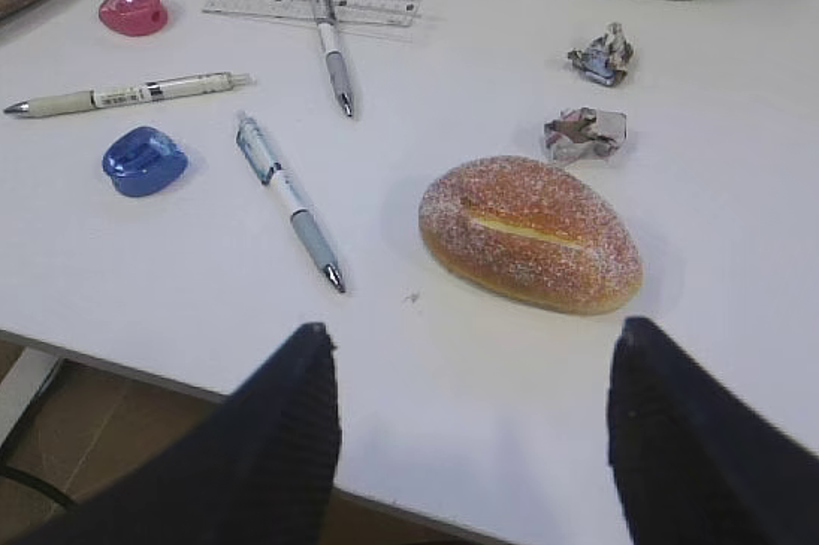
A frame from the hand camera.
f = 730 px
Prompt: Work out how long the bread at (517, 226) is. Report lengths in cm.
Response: approx. 11.1 cm

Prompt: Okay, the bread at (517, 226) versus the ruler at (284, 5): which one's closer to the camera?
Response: the bread

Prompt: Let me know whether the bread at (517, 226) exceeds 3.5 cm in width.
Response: yep

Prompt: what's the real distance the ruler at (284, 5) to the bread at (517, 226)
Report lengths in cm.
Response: approx. 28.6 cm

